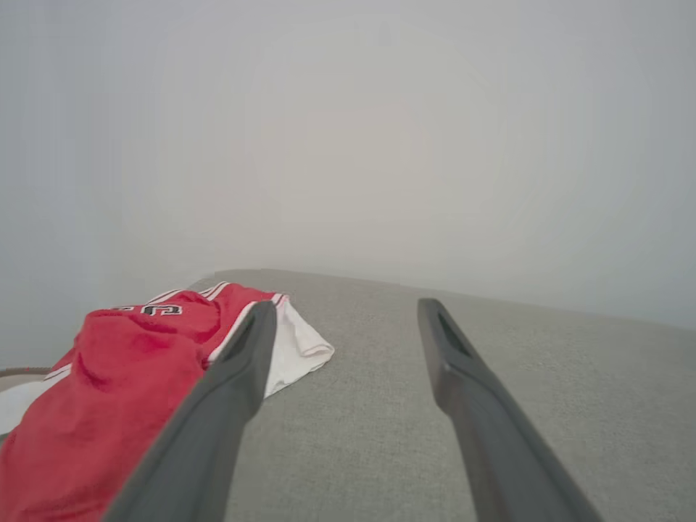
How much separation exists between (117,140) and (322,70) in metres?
0.406

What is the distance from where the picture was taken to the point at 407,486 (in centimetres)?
24.4

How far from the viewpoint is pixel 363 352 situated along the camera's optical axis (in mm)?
362

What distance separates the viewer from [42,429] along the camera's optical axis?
0.220 m

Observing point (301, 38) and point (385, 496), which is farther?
point (301, 38)

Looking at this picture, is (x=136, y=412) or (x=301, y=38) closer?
(x=136, y=412)

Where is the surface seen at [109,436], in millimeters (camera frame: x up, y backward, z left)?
(-107, -215, 144)

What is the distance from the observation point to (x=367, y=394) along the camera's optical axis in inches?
12.33

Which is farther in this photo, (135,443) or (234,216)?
(234,216)

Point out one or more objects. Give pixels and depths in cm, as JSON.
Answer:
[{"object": "garment", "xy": [122, 377], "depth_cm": 24.0}]

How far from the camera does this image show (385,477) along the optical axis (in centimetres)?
24.9

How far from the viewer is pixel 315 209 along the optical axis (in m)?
0.646

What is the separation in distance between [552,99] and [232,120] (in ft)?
1.684

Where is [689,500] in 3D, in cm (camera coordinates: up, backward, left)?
(-16.5, -22.9, -23.4)

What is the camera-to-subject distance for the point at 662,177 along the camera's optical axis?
1.801 ft

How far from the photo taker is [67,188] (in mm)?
702

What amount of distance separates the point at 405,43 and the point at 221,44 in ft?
0.952

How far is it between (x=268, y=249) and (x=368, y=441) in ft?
1.583
